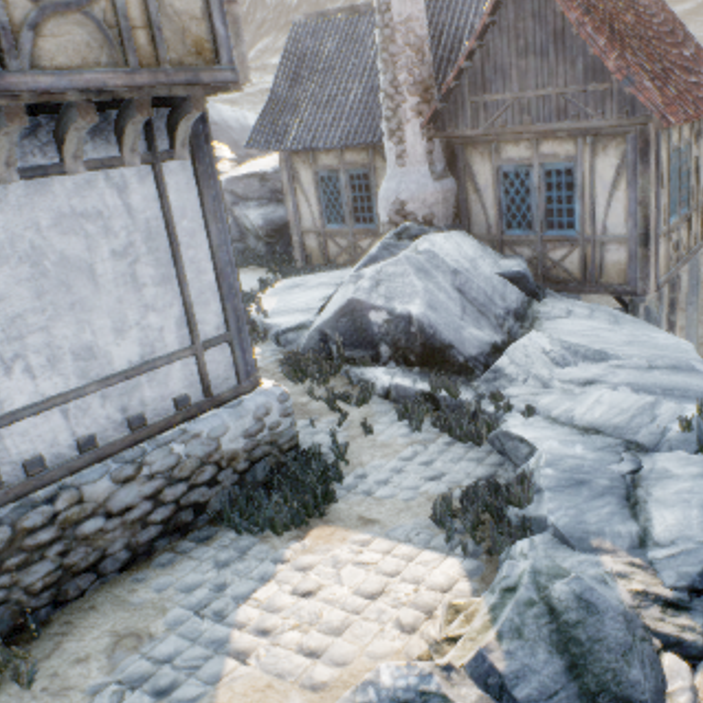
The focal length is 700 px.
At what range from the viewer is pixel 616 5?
521 inches

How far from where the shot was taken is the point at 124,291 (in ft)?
21.5

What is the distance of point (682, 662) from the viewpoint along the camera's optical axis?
13.8 feet

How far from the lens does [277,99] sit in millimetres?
17545

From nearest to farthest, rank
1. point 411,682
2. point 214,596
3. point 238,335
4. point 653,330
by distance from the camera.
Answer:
point 411,682 → point 214,596 → point 238,335 → point 653,330

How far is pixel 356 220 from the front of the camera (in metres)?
16.7

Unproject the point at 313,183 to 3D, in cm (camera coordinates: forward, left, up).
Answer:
(1714, 81, 402)

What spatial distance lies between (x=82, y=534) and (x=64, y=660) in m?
1.03

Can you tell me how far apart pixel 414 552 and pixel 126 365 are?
306 centimetres

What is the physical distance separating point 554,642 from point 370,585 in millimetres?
1904

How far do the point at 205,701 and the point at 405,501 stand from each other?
267 centimetres

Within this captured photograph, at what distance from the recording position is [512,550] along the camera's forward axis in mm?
5578

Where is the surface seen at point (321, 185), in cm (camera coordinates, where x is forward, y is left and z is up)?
(1699, 60, 394)

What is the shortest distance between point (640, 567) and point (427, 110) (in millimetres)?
10583

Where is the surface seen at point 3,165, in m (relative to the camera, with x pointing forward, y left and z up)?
(5.66, 2.53, 1.38)

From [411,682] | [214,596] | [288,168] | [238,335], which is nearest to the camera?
[411,682]

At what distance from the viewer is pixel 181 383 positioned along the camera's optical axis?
279 inches

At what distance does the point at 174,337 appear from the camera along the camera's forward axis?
6966 millimetres

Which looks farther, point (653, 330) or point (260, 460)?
point (653, 330)

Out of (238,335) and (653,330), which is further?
(653,330)

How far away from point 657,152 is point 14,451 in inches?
419

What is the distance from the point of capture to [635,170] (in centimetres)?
1170

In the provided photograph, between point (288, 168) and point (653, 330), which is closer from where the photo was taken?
point (653, 330)
